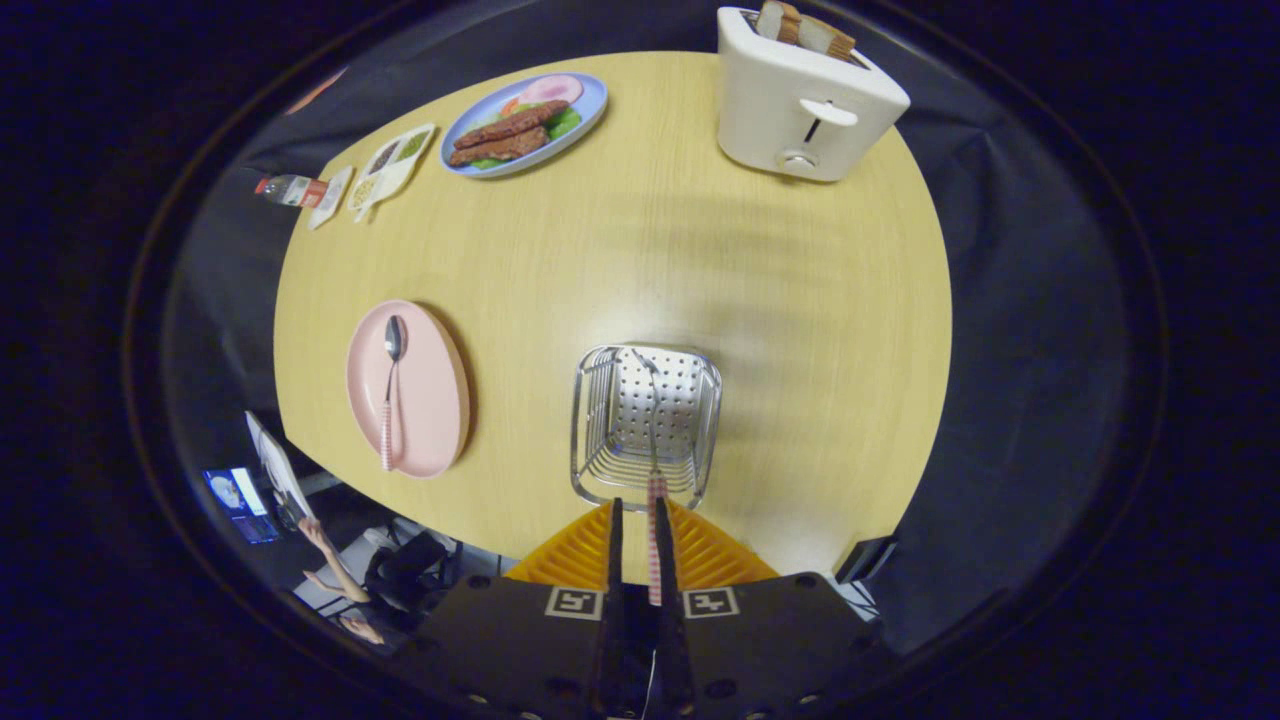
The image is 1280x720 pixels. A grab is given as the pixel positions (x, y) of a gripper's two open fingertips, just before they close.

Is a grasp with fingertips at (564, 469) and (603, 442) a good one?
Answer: Yes

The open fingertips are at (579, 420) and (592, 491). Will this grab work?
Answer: Yes

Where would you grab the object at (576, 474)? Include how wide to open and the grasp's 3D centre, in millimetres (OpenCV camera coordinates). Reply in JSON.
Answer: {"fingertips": [[565, 458], [607, 457]], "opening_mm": 37, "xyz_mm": [-51, 87, 250]}

